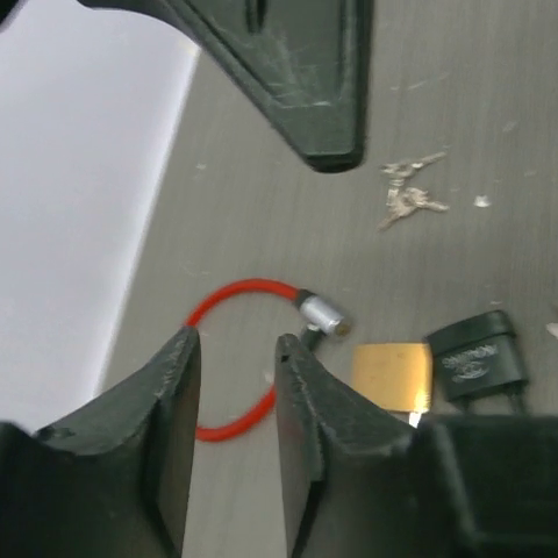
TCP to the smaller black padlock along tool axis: 8.0 cm
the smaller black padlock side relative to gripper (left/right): right
